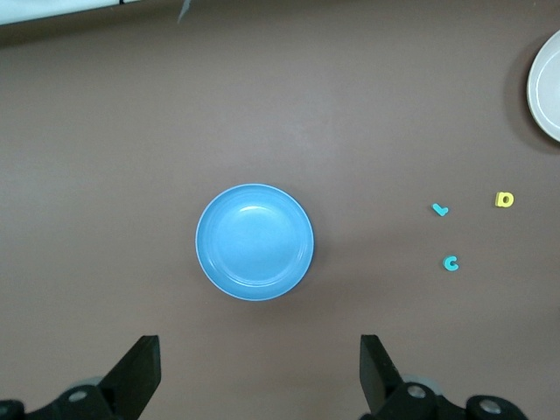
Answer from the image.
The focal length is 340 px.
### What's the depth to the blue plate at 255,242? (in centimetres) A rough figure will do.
Approx. 58 centimetres

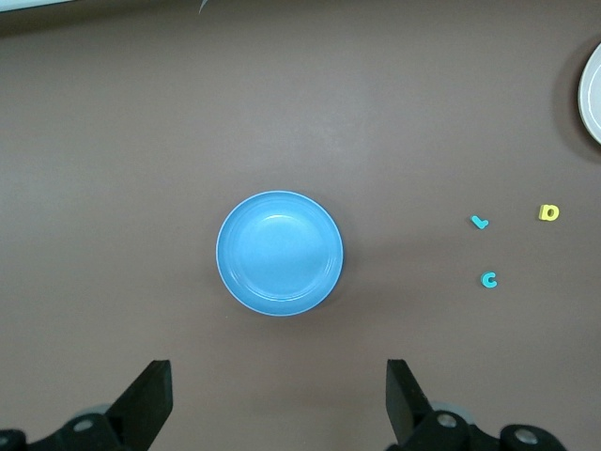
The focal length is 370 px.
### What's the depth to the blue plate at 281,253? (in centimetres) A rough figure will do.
Approx. 58 centimetres

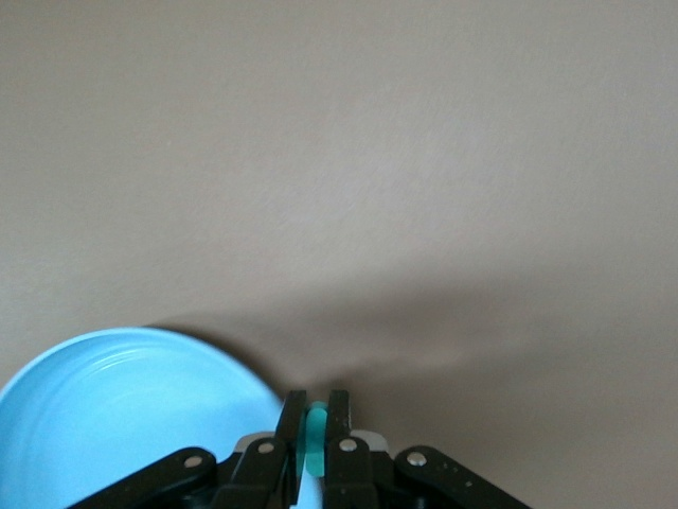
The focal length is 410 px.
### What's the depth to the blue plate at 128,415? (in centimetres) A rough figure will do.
Approx. 24 centimetres

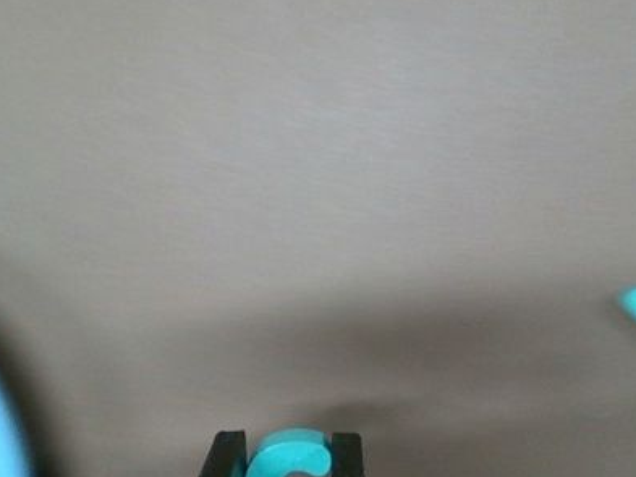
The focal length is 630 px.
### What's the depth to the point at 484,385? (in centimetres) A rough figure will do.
Approx. 21 centimetres

